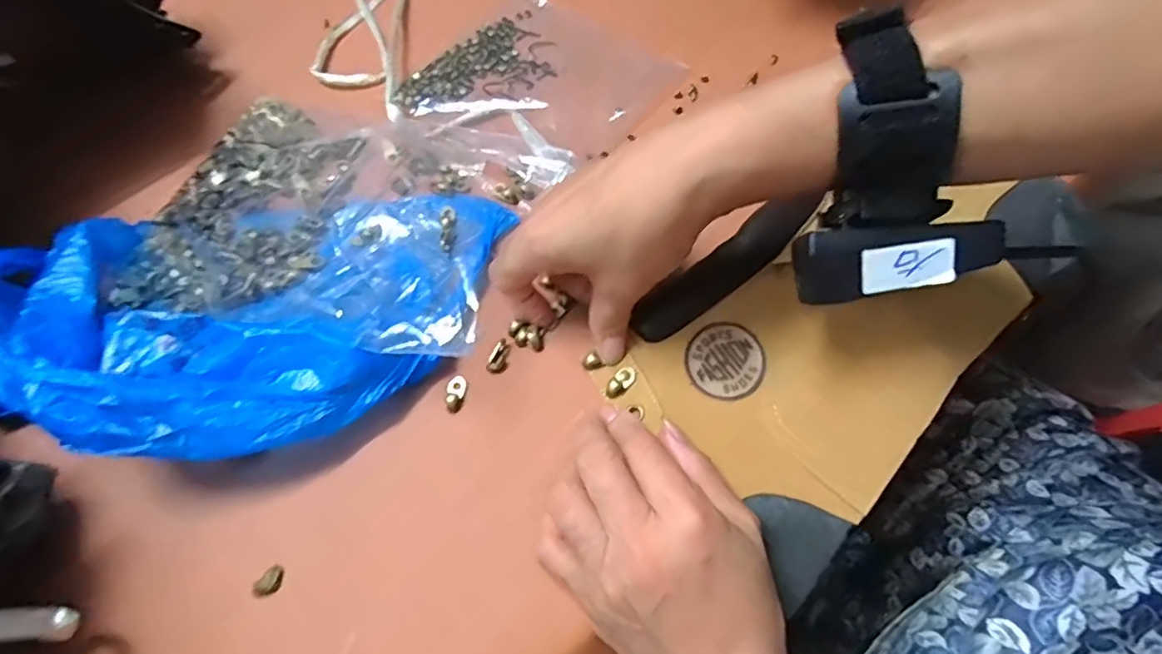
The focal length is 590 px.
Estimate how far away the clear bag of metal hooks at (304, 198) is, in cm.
34.7
